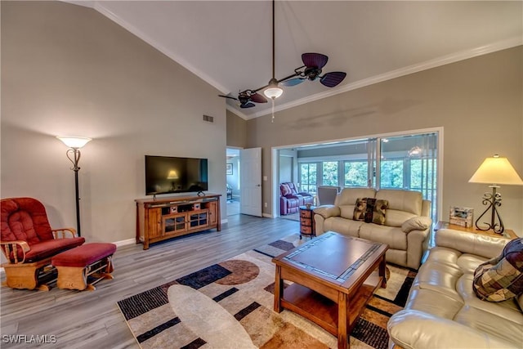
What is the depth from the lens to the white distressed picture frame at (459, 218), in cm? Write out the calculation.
Edges: (449, 217), (473, 217)
Real size across the line of sight ≈ 31.9 cm
Size in the image = 473 - 449 = 24 px
Focal length ≈ 210 px
Depth = focal length × real size / size in the image = 210 × 31.9 / 24 = 279.1 cm
